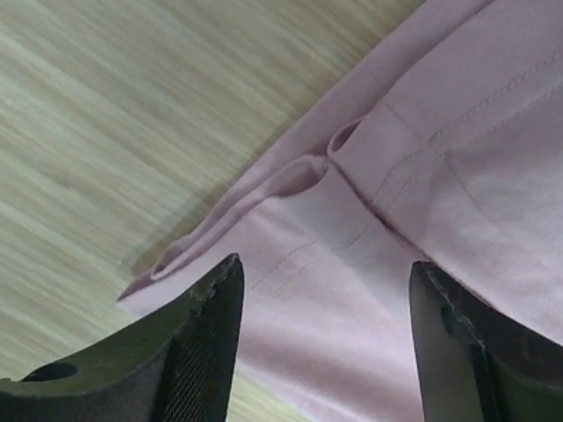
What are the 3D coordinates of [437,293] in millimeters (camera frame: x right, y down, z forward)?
(33, 17, 113)

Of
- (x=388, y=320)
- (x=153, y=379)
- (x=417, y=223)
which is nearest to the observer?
(x=153, y=379)

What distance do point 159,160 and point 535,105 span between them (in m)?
0.111

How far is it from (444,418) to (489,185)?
6.7 centimetres

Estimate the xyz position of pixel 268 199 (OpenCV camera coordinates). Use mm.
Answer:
(-3, -3, 165)

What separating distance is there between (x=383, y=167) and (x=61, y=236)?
0.401 ft

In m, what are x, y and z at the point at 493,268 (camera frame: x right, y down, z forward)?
(0.063, 0.017, 0.159)

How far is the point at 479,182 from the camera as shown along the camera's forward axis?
0.475 feet

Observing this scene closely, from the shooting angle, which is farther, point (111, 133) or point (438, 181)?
point (111, 133)

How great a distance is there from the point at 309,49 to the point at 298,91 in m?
0.013

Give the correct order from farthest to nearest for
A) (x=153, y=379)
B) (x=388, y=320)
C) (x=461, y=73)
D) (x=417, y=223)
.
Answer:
(x=388, y=320)
(x=417, y=223)
(x=461, y=73)
(x=153, y=379)

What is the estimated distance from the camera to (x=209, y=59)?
153 millimetres

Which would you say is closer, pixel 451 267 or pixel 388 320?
pixel 451 267

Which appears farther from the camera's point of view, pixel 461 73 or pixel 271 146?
pixel 271 146

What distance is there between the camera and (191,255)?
0.183m

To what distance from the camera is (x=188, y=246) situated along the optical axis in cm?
18.6

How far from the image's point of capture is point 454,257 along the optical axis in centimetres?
16.0

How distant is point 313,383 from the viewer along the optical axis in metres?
0.208

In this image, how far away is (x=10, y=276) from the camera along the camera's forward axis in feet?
0.735

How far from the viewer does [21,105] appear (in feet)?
0.574

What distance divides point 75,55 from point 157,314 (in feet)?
0.299

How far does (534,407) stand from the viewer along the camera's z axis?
0.191 ft
